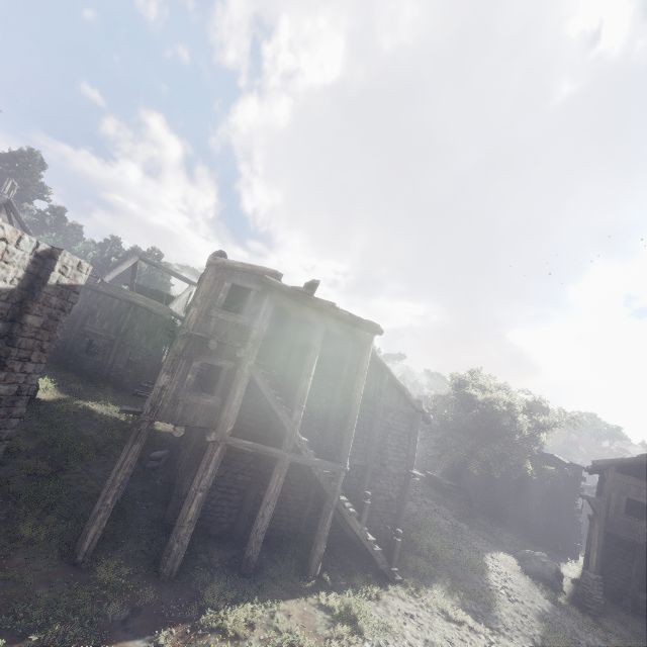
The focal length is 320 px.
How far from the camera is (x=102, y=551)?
9367 mm

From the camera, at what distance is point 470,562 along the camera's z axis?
15.2 m

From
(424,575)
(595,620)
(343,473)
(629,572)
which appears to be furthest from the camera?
(629,572)

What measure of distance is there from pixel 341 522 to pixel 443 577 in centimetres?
500

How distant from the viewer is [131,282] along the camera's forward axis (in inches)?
1097

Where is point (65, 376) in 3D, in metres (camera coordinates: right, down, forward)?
(-15.05, 3.09, 18.84)

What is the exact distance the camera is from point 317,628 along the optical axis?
8992 millimetres

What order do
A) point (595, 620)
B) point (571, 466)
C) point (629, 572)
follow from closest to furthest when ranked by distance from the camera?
point (595, 620) → point (629, 572) → point (571, 466)

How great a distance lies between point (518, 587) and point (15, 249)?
75.9 feet

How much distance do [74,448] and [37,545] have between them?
5.54 meters

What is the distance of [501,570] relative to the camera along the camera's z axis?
16047mm

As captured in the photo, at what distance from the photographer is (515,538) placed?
78.0 ft

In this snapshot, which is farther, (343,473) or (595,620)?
(595,620)

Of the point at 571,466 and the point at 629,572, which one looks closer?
the point at 629,572

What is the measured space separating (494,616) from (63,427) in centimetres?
1976

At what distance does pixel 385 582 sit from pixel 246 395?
8.78 meters

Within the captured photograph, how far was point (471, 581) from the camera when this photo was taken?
14094mm

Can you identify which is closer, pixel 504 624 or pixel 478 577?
pixel 504 624

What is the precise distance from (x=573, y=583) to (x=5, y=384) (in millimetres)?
27452

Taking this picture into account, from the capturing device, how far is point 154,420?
952cm

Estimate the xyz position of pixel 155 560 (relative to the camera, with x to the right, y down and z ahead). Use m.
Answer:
(-5.04, 7.10, 9.69)

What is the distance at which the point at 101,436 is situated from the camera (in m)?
15.4

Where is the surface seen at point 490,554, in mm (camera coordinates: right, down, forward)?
(9301, 12842, 17984)
